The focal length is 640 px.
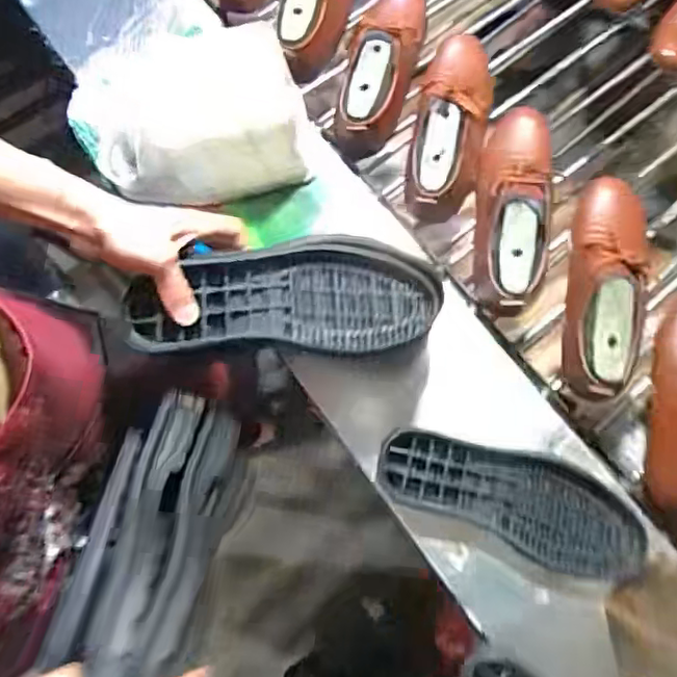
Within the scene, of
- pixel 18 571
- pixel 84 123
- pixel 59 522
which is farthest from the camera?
pixel 84 123

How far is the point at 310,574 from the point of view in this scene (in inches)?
55.65

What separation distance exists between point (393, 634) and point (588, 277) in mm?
902

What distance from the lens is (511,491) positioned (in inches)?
28.31

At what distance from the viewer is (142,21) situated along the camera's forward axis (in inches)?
35.91

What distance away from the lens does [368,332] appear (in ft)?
2.100

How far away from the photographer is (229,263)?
24.26 inches

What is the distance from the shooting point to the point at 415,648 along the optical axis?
4.271 feet

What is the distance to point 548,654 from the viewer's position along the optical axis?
2.287 feet

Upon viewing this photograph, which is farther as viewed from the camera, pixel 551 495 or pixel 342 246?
pixel 551 495

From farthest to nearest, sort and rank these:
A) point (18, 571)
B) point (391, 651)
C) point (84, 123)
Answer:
point (391, 651) → point (84, 123) → point (18, 571)

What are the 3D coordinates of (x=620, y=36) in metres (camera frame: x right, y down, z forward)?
(0.637, -0.680, 1.283)

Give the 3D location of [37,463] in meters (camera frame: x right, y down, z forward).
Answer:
(-0.247, 0.095, 0.587)

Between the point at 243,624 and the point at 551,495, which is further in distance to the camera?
the point at 243,624

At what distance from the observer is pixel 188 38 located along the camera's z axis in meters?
0.888

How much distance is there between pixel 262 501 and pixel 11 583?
890 millimetres

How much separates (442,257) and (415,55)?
0.295 metres

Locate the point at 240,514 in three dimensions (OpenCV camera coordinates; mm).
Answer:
(-201, 356, 1490)

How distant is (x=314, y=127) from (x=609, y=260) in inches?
16.80

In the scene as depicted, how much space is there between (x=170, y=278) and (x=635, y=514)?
555mm

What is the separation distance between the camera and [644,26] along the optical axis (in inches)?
47.72

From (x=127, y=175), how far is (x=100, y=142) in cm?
6.3
